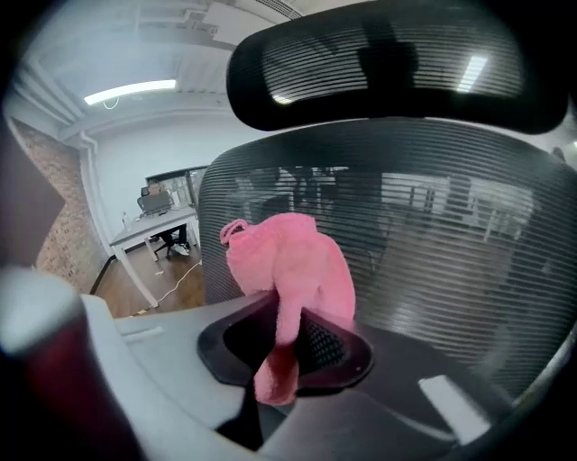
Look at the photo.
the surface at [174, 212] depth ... 112.9 centimetres
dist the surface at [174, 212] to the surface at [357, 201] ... 159.3 centimetres
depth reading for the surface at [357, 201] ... 10.1 centimetres
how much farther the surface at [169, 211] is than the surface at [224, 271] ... 106.8 centimetres
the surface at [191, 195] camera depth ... 275.9 centimetres
